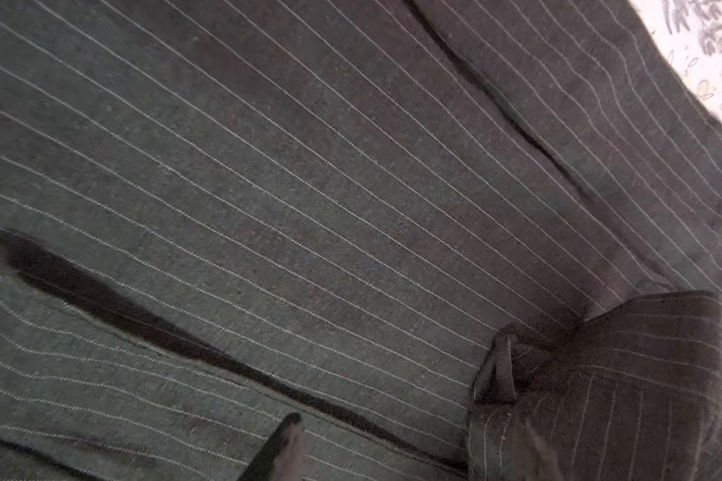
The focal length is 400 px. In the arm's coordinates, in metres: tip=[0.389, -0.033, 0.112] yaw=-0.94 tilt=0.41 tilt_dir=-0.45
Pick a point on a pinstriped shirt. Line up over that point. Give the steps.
Pinstriped shirt: at (290, 111)
Going straight down, the gripper lands at: (327, 264)
Offset right in the image ≈ -0.012 m
Offset up in the image ≈ 0.066 m
Image right, in the arm's axes = (cos(yaw), sin(yaw)) = (cos(-0.94), sin(-0.94)) = (0.590, -0.808)
Image up, in the arm's axes = (-sin(yaw), cos(yaw)) = (0.808, 0.590)
Move = offset right · image right + offset up · image up = -0.012 · (0.590, -0.808) + 0.066 · (0.808, 0.590) = (0.046, 0.049) m
New position = tip + move = (0.389, -0.033) + (0.046, 0.049) = (0.435, 0.016) m
Distance to move = √(0.046² + 0.049²) = 0.067 m
Lined up already (within 0.02 m)? 0.067 ≥ 0.02, so no
